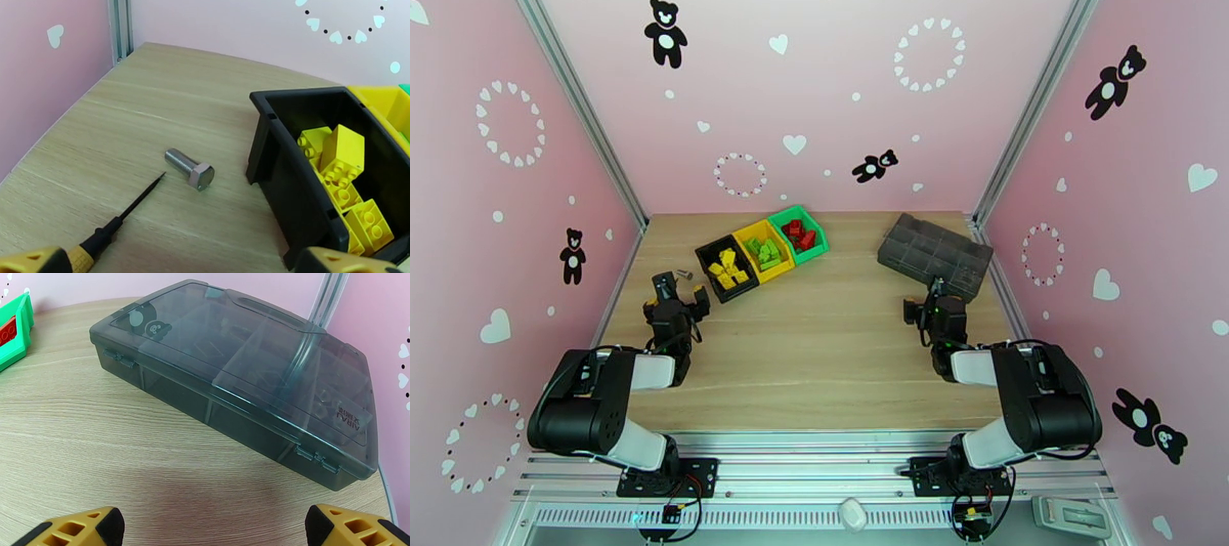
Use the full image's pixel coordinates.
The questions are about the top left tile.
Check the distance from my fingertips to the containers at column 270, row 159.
I estimate 0.14 metres.
